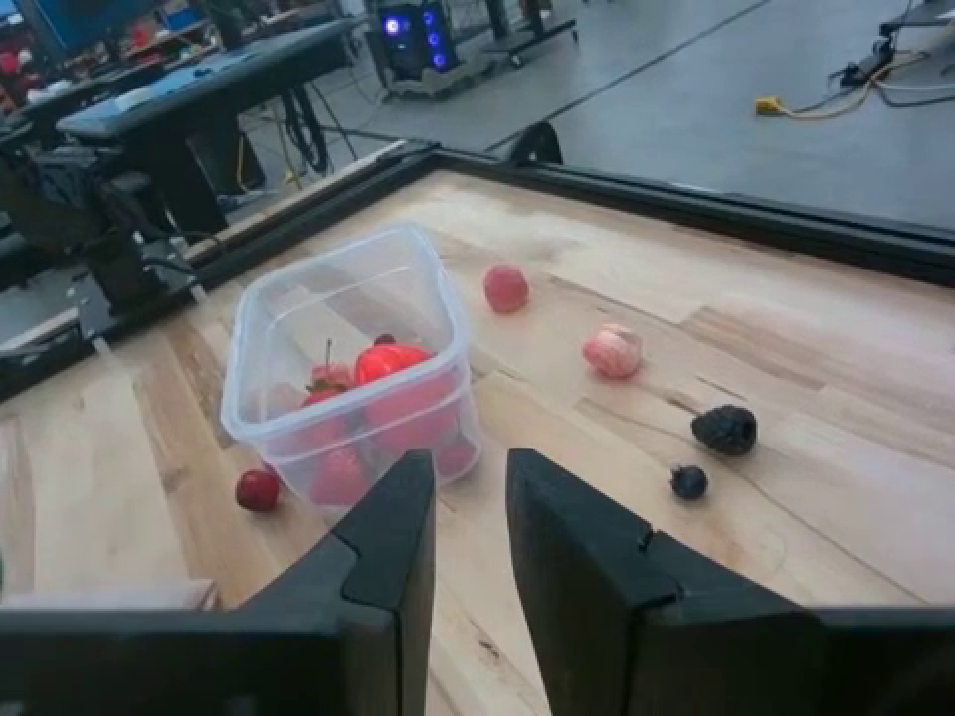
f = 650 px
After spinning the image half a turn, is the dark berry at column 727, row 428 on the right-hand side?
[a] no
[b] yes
a
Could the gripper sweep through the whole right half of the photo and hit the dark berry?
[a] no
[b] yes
b
